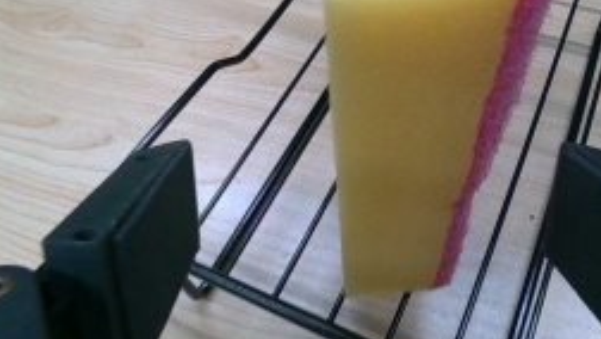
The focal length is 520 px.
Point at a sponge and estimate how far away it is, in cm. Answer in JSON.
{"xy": [428, 75], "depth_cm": 7.5}
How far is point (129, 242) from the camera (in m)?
0.072
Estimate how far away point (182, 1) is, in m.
0.291
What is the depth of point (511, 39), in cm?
7.0
